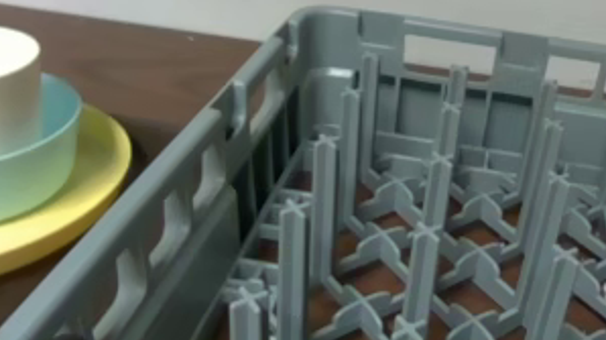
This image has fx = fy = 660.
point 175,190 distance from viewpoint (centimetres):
28.6
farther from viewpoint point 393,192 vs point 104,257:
point 393,192
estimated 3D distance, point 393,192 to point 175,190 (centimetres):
15.8
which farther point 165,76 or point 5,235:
point 165,76
